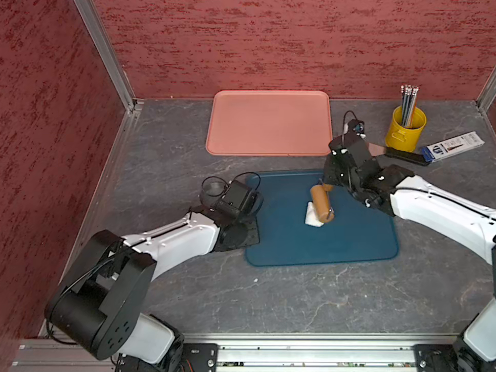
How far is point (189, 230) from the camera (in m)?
0.590
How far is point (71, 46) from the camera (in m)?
0.952
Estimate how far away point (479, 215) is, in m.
0.513
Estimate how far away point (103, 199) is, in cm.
103.0
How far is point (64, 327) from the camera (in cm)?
44.3
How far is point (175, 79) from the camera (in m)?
1.210
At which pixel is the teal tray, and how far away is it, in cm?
(354, 232), 93.4 cm
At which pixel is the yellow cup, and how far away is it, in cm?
(399, 137), 104.2 cm
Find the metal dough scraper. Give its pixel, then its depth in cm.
(394, 153), 108.5 cm
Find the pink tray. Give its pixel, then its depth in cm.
(242, 122), 118.1 cm
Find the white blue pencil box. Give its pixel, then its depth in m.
(437, 150), 1.095 m
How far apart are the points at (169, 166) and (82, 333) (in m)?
0.663
